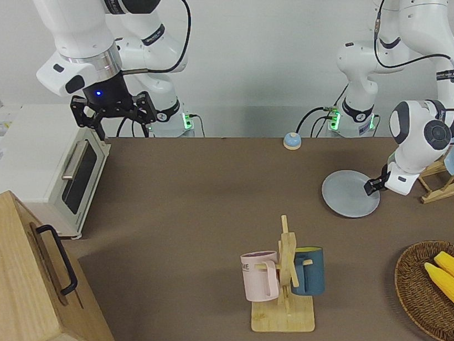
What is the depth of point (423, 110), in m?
0.832
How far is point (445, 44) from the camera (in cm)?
81.7
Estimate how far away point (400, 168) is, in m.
0.898
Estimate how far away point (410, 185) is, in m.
0.901
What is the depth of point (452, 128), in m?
0.864
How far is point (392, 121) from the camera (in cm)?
89.4
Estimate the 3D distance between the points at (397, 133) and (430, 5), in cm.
29.3
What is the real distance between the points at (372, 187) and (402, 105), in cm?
25.2
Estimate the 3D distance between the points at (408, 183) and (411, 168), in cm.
4.4
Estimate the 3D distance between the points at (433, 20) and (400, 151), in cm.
30.9
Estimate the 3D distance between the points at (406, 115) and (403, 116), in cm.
0.7
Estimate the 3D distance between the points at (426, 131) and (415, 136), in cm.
3.0
